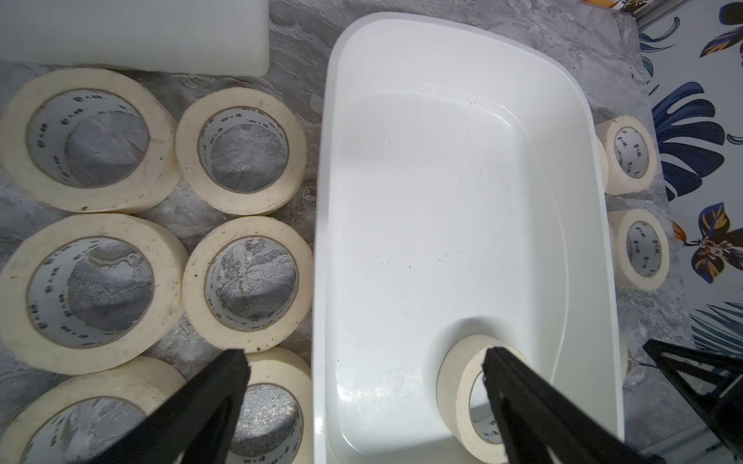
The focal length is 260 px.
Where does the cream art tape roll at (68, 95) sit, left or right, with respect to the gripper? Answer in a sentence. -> From the hand's current position, the cream art tape roll at (68, 95) is to the left.
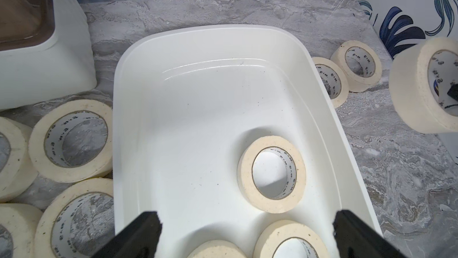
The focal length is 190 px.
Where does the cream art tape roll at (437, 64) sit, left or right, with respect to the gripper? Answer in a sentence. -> From the hand's current position, the cream art tape roll at (437, 64) is to the right.
